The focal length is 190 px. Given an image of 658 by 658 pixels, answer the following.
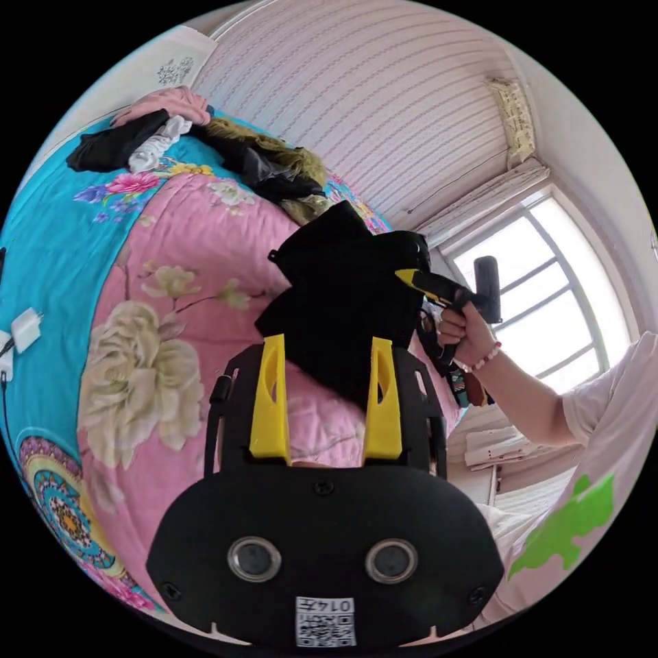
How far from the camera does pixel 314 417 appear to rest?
26.6 cm

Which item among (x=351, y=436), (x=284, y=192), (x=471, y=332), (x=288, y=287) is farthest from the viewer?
(x=284, y=192)

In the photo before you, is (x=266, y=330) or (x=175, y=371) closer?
(x=175, y=371)

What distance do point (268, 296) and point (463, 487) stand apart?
7.835ft

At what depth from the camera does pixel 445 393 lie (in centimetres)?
82.4

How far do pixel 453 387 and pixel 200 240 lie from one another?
47.38 inches

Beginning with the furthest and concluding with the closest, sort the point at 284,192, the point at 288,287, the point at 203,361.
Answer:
the point at 284,192 → the point at 288,287 → the point at 203,361

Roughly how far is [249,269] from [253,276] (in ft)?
0.057

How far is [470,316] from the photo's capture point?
240mm

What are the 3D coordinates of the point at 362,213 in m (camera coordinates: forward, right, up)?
(1.168, 0.223, 0.848)

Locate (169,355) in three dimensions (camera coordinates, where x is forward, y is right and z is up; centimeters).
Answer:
(17.2, -18.2, -2.2)

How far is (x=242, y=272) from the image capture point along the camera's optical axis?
29.2 cm

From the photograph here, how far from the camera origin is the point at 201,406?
17.1 cm

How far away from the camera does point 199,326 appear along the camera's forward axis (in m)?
0.210

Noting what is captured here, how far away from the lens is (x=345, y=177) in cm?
137.0

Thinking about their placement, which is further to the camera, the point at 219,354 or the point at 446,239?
the point at 446,239

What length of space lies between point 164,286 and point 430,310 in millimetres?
977

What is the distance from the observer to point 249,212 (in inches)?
14.59

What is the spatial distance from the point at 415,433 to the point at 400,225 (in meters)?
2.475

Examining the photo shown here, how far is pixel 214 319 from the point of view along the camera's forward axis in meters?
0.228

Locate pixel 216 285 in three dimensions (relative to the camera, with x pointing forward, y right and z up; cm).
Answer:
(24.9, -16.7, 7.4)

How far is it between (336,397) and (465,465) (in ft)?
7.268

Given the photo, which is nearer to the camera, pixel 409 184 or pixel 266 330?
pixel 266 330
